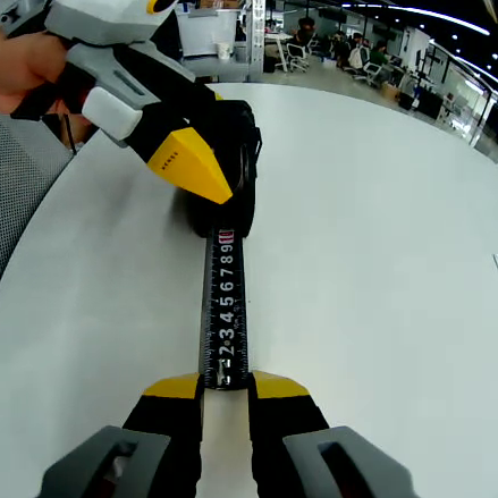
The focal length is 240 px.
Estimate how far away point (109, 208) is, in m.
0.205
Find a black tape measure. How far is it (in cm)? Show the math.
Pixel: (224, 347)
Endpoints: (203, 309), (245, 309)
Size in pixels = 245 - 203 = 42 px
Physical size ~ 2.3 cm
Depth = focal length * physical size / size in pixels = 240 * 2.3 / 42 = 13.1 cm
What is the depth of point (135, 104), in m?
0.098
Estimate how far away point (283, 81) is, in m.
2.798
